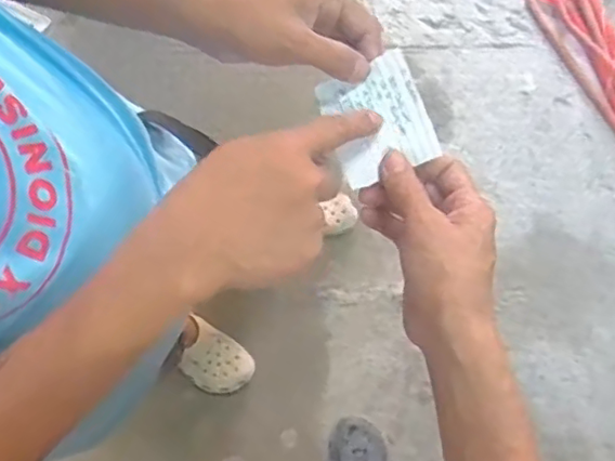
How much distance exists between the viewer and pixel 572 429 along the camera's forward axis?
56.09 inches

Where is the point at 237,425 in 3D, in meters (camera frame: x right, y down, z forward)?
(-0.159, 0.446, 1.429)

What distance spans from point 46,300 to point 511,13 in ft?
5.541

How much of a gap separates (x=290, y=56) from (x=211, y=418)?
1.176 meters

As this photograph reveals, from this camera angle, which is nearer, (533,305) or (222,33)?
(222,33)

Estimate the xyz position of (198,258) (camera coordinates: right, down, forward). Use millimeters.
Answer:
(-61, 15, 350)

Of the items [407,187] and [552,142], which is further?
[552,142]

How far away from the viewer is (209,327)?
144.3 centimetres

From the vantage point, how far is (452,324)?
14.90 inches

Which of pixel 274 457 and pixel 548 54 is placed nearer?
pixel 274 457

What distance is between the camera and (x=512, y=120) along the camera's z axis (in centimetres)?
166.0

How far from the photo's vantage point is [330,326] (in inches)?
58.63

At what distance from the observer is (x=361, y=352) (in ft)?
4.800

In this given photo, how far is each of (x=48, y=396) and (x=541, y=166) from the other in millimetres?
1519

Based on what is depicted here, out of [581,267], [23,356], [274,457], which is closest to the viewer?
[23,356]

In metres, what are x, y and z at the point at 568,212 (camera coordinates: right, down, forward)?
(0.672, -0.046, 1.609)

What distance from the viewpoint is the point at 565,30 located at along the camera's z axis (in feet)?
5.661

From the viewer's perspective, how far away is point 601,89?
166.3 cm

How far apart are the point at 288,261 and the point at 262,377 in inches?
45.14

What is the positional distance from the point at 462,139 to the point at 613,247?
1.518ft

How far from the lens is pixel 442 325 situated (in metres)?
0.383

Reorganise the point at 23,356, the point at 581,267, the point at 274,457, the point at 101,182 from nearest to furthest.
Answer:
the point at 23,356
the point at 101,182
the point at 274,457
the point at 581,267

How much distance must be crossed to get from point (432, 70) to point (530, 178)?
1.286 feet
